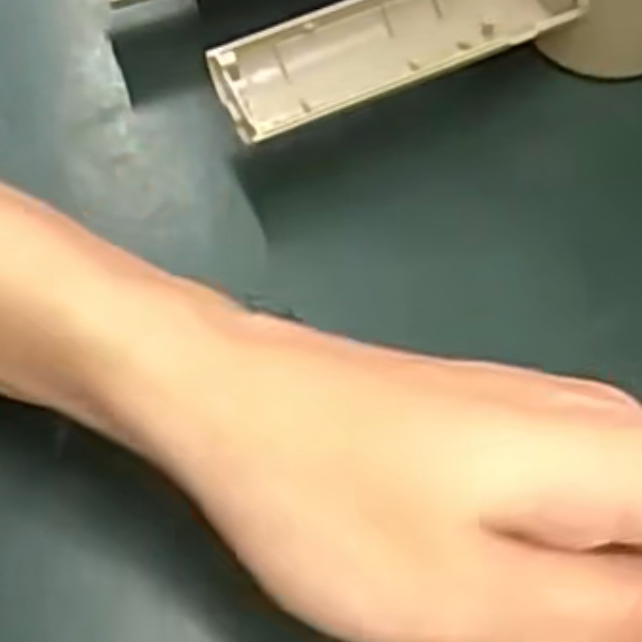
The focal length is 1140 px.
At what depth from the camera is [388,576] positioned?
20.2 centimetres

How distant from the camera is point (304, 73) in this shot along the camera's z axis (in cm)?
32.6

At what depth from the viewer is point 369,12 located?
333mm

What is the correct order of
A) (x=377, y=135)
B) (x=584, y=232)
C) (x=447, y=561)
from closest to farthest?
(x=447, y=561) < (x=584, y=232) < (x=377, y=135)

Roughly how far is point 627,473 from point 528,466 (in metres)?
0.017

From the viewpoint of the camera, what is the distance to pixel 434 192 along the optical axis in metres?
0.345

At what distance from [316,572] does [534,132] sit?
192 millimetres

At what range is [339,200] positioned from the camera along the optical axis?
0.348m

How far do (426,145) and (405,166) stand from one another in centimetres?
1.1

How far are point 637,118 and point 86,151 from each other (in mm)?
170

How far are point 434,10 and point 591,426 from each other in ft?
0.575

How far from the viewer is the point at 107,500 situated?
0.296m

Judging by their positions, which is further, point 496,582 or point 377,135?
point 377,135

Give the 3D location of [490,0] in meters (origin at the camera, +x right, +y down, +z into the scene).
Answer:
(0.050, -0.095, 0.335)

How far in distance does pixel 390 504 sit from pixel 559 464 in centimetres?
3.0

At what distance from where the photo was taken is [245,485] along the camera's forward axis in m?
0.208

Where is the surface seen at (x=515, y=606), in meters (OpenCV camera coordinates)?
(0.034, 0.049, 0.202)

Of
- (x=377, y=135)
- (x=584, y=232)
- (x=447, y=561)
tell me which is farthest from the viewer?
(x=377, y=135)

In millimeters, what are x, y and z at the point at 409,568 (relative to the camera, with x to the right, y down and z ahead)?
(15, 43, 201)

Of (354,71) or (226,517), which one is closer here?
(226,517)

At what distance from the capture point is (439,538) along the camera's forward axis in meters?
0.199

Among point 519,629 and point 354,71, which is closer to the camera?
point 519,629

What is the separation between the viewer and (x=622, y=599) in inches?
8.12
